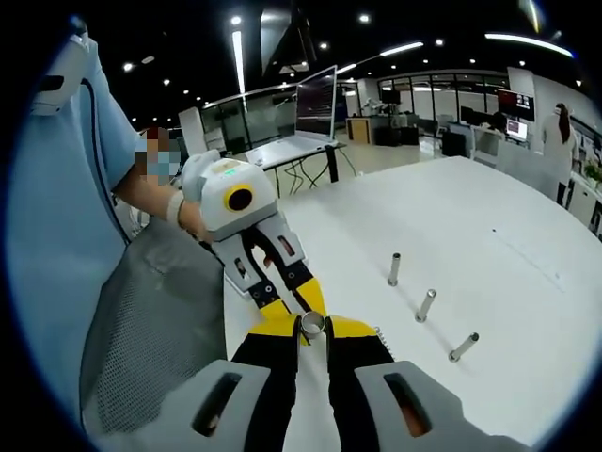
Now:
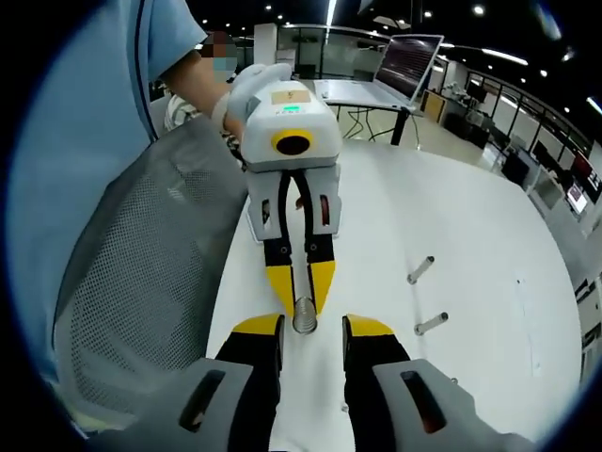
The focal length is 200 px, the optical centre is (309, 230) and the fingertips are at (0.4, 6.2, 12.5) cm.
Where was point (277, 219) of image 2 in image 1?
[252, 269]
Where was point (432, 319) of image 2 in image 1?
[424, 302]
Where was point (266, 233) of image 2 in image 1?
[248, 282]
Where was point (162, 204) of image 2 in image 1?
[153, 302]
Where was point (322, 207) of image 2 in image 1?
[283, 245]
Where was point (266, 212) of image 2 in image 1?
[241, 268]
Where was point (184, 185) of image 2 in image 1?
[168, 284]
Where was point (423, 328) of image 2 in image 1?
[422, 313]
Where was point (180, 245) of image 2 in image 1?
[180, 335]
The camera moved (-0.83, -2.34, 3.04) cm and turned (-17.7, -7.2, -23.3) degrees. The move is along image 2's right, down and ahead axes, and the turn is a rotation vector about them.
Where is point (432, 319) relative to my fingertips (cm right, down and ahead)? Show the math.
Same point in image 1: (424, 302)
Lens distortion: large, but it has little effect on this depth
Without the rotation = (424, 302) rotated by (17.7, 7.2, 23.3) degrees = (420, 284)
Shift in y = 284 − 319 = -35 px
Pixels from centre = 284 − 230 = 54 px
Depth = (focal length × move down − pixels from centre × move ahead) ÷ shift = (200 × (-2.34) − 54 × 3.04) ÷ (-35) = (-468 − 164.16) ÷ (-35) = -632.16 ÷ (-35) = 18.1 cm
Right of the camera ≈ 14.1 cm
Down from the camera ≈ 10.3 cm
From the fingertips = (right, down, depth) − fingertips = (14.1, 10.3, 18.1) − (0.4, 6.2, 12.5) = (13.7, 4.1, 5.6) cm
Is that point where the fingertips would close? no
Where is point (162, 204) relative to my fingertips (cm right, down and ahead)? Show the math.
Same point in image 1: (153, 302)
Lens distortion: too large to triangulate
Depth ≈ 20.5 cm
Right of the camera ≈ -19.0 cm
Down from the camera ≈ -3.3 cm
From the fingertips = (right, down, depth) − fingertips = (-19.0, -3.3, 20.5) − (0.4, 6.2, 12.5) = (-19.4, -9.5, 8.0) cm
Is that point where the fingertips would close? no
